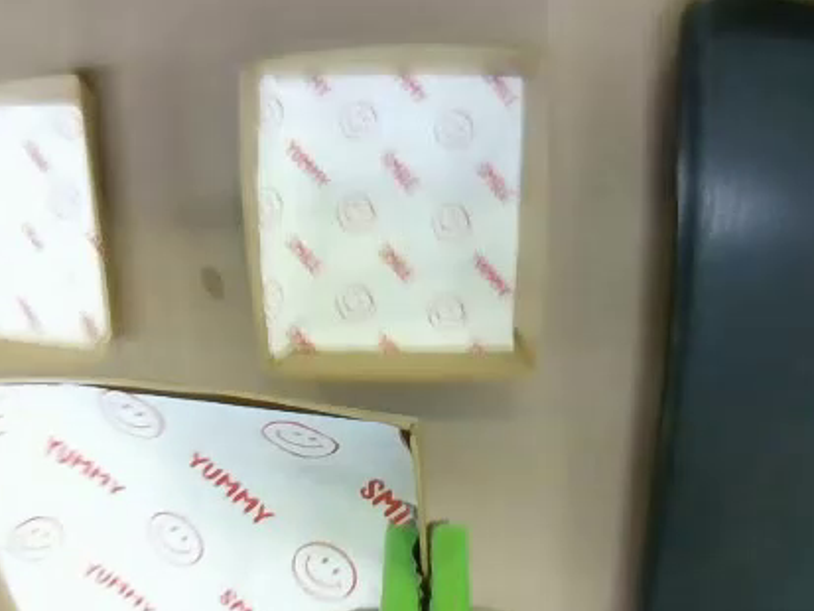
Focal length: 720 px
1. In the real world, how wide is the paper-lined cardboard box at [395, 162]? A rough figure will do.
6 inches
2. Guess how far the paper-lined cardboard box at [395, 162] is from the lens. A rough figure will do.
13 inches
